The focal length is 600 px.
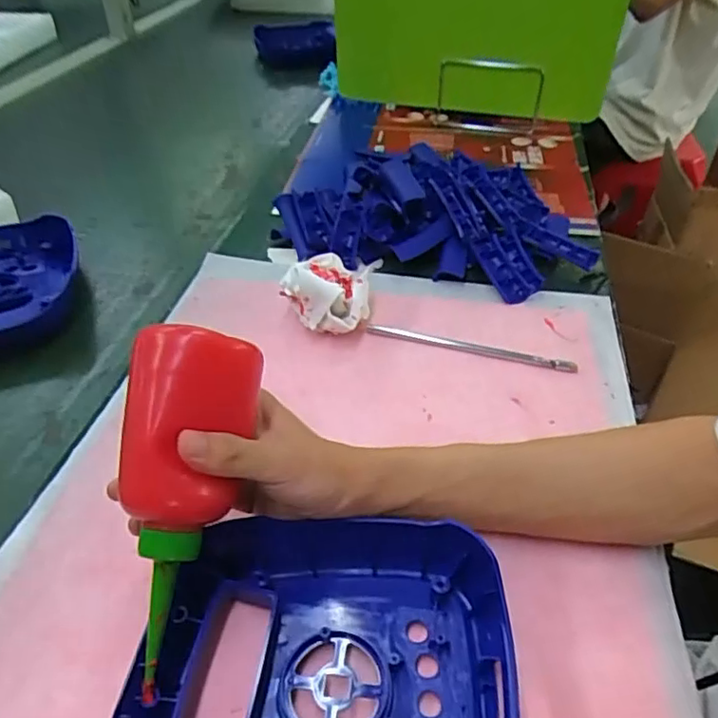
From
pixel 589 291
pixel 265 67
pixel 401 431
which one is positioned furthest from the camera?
pixel 265 67

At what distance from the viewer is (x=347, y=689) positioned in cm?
30.3

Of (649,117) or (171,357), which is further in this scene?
(649,117)

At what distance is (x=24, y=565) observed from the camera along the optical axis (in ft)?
1.17

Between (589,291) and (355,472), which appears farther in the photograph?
(589,291)

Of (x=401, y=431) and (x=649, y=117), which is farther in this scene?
(x=649, y=117)

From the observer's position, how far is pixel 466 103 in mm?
1006

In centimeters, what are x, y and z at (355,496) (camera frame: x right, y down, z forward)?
(-0.2, 7.7, 33.6)

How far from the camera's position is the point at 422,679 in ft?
1.01

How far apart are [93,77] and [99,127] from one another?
120 mm

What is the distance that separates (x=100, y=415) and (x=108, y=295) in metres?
0.18

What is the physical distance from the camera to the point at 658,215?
1.24 metres

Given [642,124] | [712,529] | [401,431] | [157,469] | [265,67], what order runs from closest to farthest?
[157,469] < [712,529] < [401,431] < [265,67] < [642,124]

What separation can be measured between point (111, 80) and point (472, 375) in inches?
33.78

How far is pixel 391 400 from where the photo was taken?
46.6cm

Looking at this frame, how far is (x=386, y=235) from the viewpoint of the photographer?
604 millimetres

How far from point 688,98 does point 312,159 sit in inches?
41.81

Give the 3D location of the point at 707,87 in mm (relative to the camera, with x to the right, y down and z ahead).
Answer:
(809, -630, 1386)

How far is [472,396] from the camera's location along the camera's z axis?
473 mm

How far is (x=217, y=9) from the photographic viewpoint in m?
1.16

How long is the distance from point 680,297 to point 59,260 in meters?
1.05

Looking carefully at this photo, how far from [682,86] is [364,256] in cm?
117.5

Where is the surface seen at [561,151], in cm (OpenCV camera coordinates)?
(29.1, -29.8, 85.5)
